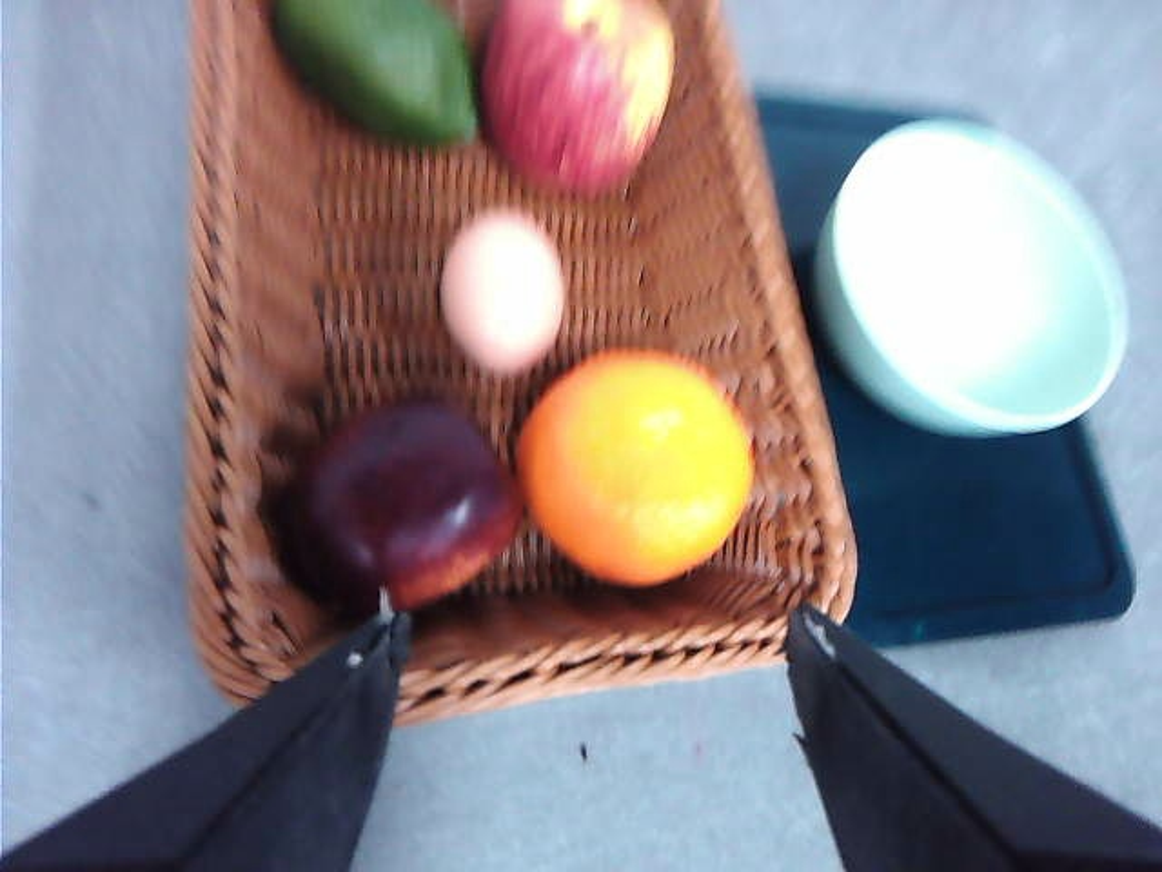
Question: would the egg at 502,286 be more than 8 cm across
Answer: No

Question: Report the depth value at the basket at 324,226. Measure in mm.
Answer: 307

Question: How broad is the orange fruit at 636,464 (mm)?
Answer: 72

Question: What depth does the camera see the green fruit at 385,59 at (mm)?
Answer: 286

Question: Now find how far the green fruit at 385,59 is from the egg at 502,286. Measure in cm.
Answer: 8.9

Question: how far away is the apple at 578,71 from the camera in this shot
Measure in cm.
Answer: 28.4

